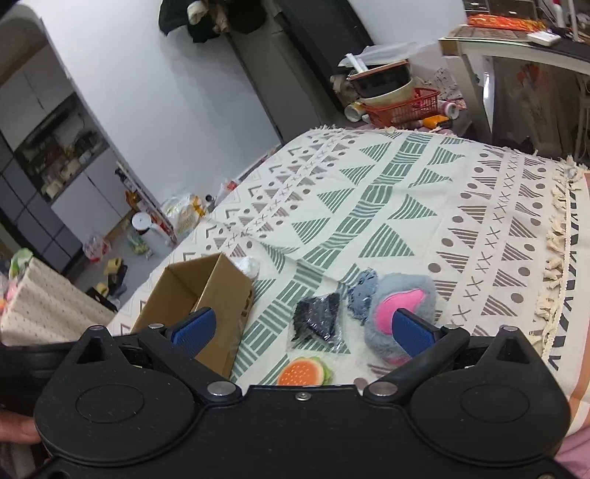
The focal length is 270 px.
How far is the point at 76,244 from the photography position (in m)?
2.31

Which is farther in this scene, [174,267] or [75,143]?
[75,143]

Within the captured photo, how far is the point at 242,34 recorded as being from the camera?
1235 millimetres

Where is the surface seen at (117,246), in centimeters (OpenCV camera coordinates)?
(-164.8, 3.7, 204.8)

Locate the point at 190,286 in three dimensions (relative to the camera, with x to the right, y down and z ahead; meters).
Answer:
(-0.213, 0.084, 0.486)

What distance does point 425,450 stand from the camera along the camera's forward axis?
3.6 cm

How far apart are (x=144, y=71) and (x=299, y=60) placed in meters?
0.96

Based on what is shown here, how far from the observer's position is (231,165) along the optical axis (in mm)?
1641

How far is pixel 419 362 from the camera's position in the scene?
0.215 feet

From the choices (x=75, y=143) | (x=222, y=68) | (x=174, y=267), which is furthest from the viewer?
(x=75, y=143)

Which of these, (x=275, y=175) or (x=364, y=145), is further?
(x=275, y=175)

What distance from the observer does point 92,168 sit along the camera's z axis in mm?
1911

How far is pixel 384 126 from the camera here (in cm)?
63.3

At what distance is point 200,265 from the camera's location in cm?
42.8

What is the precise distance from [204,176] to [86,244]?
60.67 inches

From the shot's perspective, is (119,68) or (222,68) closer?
(119,68)

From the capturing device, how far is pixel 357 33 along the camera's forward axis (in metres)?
0.80

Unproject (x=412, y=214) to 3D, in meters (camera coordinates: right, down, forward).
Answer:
(0.172, -0.044, 0.407)

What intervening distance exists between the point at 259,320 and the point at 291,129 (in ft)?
5.06

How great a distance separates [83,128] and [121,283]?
1.80m

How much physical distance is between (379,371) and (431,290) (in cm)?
11.1

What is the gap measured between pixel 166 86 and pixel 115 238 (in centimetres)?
164.5

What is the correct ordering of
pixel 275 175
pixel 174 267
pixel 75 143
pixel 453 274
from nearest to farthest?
pixel 453 274 < pixel 174 267 < pixel 275 175 < pixel 75 143
